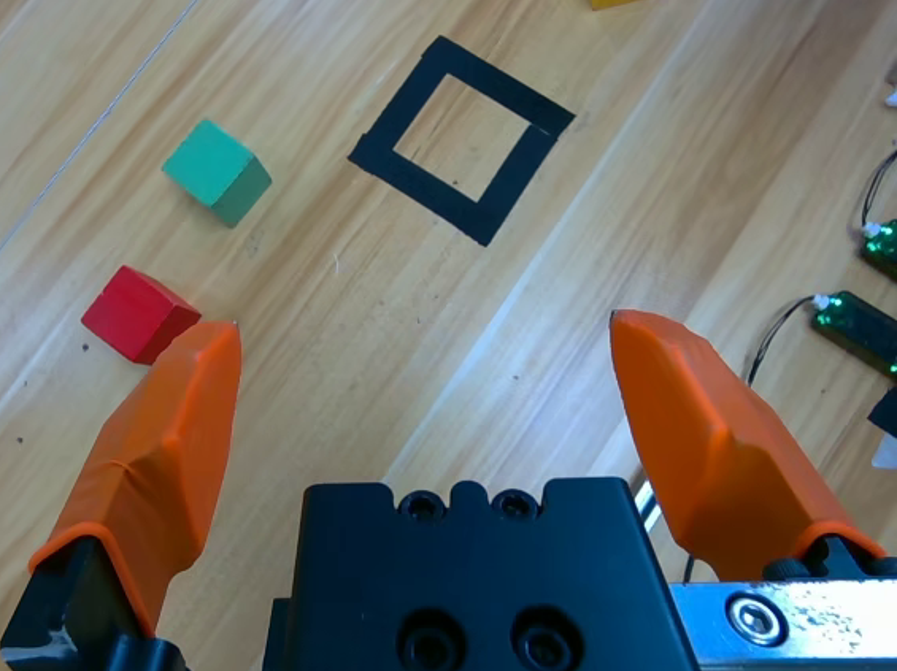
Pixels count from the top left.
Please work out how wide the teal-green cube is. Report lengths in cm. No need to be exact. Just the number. 5
